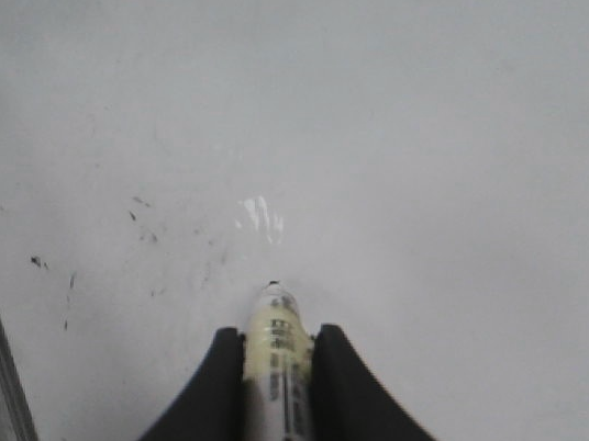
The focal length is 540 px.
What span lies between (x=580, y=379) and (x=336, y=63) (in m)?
0.15

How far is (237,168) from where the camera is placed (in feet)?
0.79

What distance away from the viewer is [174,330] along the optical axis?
227 mm

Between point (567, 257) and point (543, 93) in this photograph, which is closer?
point (567, 257)

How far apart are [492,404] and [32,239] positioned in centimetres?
22.2

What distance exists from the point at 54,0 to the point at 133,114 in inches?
4.52

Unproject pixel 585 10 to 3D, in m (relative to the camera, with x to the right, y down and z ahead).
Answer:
(0.109, -0.079, 0.206)

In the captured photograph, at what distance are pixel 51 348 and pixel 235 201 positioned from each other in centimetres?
10.8

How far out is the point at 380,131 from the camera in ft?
0.73

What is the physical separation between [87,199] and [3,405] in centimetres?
10.1

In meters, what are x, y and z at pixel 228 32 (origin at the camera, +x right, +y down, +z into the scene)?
(-0.033, -0.094, 0.270)

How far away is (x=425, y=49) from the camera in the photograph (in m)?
0.23

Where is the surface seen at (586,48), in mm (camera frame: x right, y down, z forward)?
(106, -63, 201)

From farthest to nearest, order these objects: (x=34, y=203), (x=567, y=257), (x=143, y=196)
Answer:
(x=34, y=203) > (x=143, y=196) > (x=567, y=257)

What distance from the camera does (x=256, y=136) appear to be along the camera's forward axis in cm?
24.3

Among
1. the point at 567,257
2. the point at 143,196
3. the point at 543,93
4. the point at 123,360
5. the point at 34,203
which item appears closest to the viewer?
the point at 567,257

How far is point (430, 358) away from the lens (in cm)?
18.7

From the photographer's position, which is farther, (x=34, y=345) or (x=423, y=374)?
(x=34, y=345)

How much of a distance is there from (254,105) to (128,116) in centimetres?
7.2

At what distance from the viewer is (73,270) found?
0.25 metres

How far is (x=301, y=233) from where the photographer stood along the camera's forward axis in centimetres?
22.0

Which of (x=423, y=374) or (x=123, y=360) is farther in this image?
(x=123, y=360)

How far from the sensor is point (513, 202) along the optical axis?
0.634 ft
